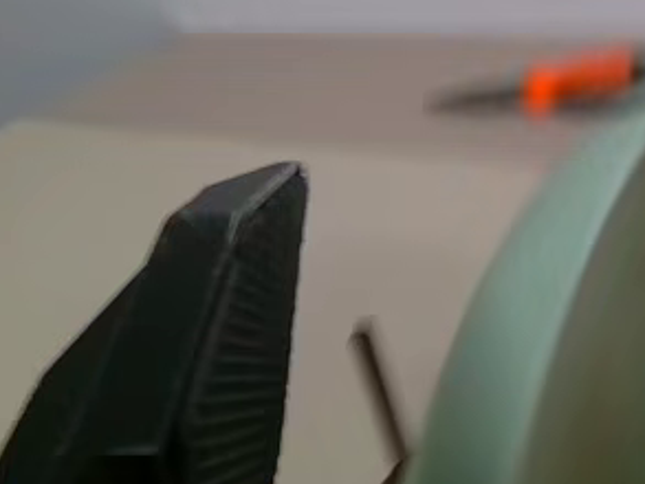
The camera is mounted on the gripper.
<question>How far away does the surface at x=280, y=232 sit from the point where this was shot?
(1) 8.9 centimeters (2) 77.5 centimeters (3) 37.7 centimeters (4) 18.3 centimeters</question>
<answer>1</answer>
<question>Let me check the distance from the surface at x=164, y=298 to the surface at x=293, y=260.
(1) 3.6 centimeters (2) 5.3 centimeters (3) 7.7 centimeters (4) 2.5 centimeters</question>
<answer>4</answer>
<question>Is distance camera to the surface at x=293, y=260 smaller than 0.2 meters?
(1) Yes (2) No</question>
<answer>1</answer>
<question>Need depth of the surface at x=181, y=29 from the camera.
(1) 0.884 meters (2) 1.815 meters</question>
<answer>1</answer>
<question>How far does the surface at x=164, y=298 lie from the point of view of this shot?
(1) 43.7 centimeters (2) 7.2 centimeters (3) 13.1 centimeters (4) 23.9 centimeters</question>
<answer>2</answer>
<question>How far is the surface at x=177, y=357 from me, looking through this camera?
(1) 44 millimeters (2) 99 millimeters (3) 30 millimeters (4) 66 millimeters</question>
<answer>4</answer>
